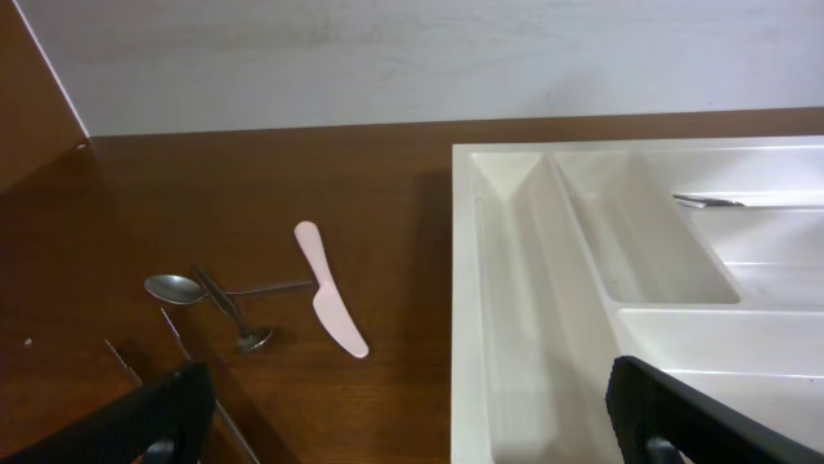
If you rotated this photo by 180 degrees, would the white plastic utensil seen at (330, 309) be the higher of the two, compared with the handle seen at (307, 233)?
yes
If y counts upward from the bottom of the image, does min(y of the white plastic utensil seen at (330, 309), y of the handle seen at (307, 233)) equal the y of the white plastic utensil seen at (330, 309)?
yes
